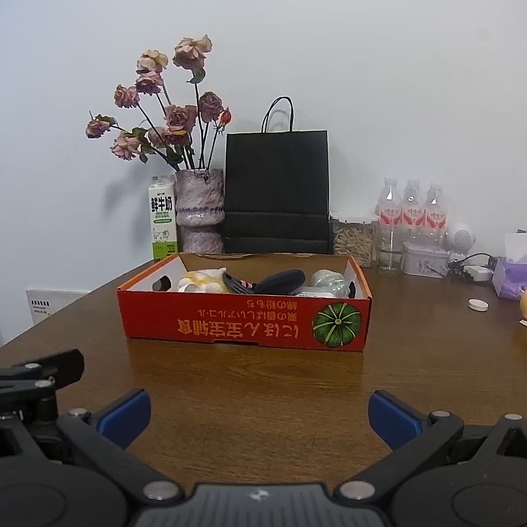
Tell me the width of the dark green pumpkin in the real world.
2.4 inches

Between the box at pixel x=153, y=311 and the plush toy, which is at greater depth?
The plush toy

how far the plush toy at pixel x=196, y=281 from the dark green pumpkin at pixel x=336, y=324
9.3 inches

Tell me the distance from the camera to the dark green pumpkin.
15.5 inches

